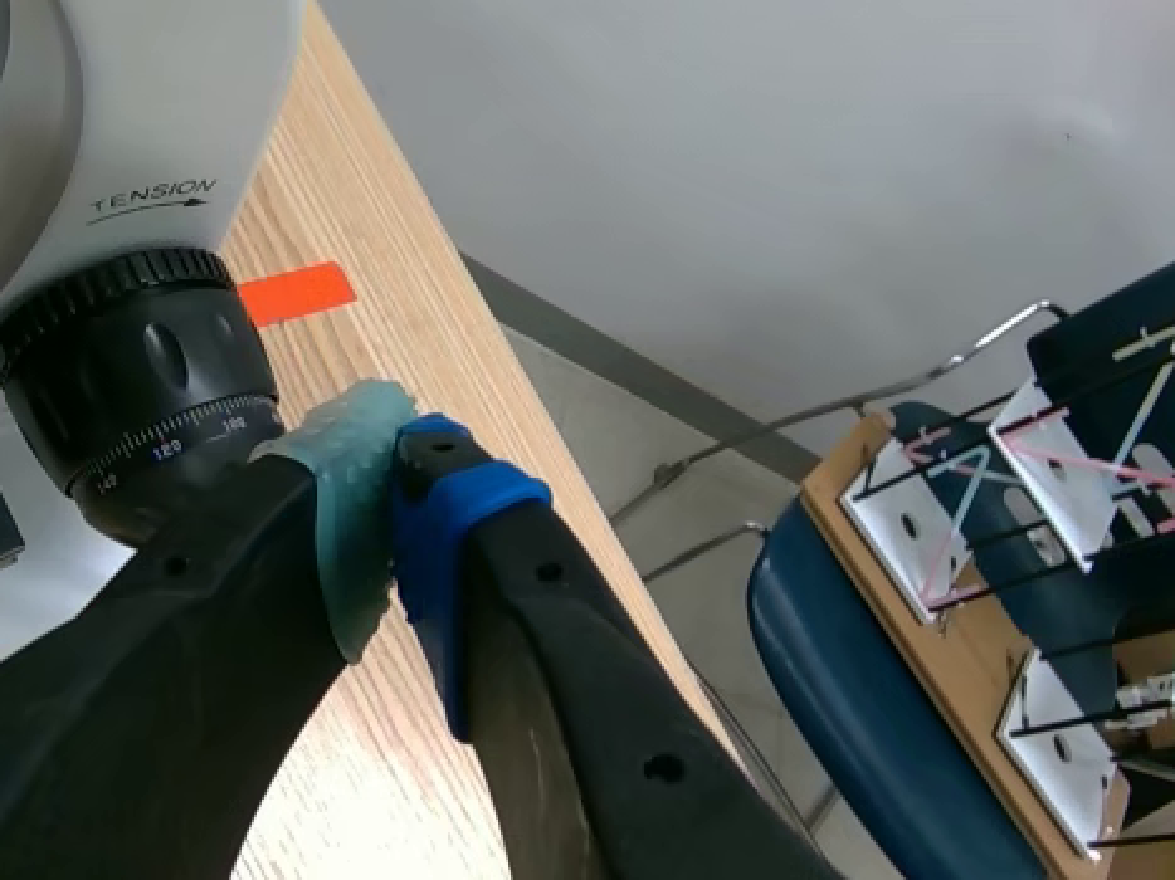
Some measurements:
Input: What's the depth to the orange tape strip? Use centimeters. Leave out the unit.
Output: 41.8
